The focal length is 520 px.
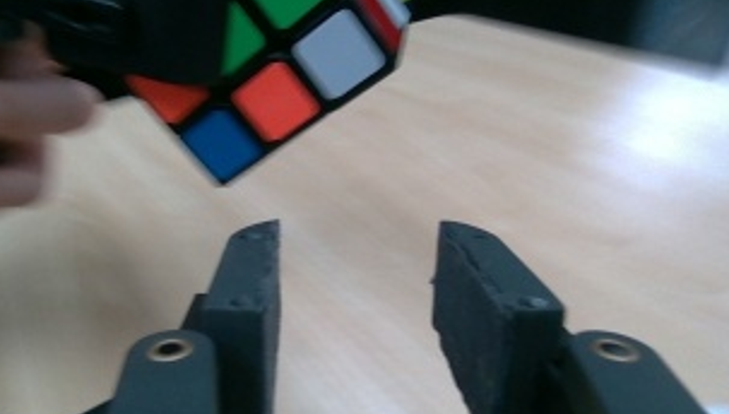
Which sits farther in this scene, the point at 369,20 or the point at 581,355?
the point at 369,20

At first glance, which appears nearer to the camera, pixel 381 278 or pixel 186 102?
pixel 186 102

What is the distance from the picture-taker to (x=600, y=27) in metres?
1.291

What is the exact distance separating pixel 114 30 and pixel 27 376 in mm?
169

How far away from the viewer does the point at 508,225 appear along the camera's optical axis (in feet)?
0.926

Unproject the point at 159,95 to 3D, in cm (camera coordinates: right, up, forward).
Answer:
(-4.8, 2.6, 11.9)

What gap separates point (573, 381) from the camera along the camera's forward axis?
2.74 inches

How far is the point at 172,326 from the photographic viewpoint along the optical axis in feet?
0.733

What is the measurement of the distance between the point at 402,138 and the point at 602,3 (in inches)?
43.61

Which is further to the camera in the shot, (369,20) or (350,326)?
(350,326)

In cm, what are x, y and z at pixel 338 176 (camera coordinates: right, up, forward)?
(-1.7, 1.8, 32.8)

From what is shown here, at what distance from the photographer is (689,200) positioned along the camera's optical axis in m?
0.297

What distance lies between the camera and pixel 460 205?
298mm

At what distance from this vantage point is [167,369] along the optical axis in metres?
0.062

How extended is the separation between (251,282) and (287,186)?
0.248m

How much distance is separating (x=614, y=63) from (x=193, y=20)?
46.1 cm

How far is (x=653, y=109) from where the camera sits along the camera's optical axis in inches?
15.71

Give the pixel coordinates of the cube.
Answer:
[289, 51]
